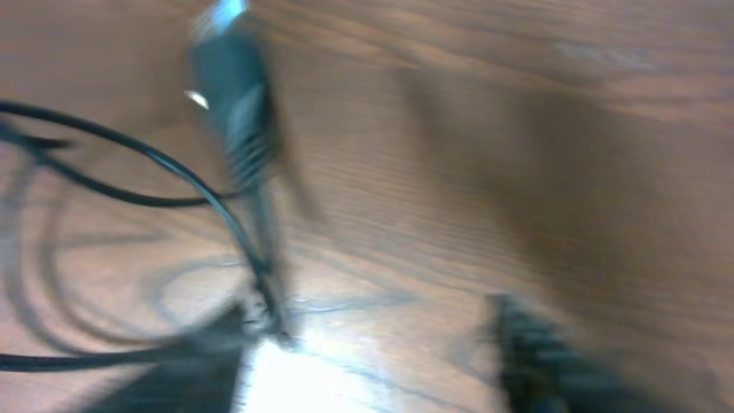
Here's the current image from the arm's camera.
* **TCP correction for the plug at (229, 69):** Left: 11.4 centimetres, up: 4.5 centimetres.
* **the plug at (229, 69) ahead of fingertips along the gripper's axis:** 25.7 centimetres.
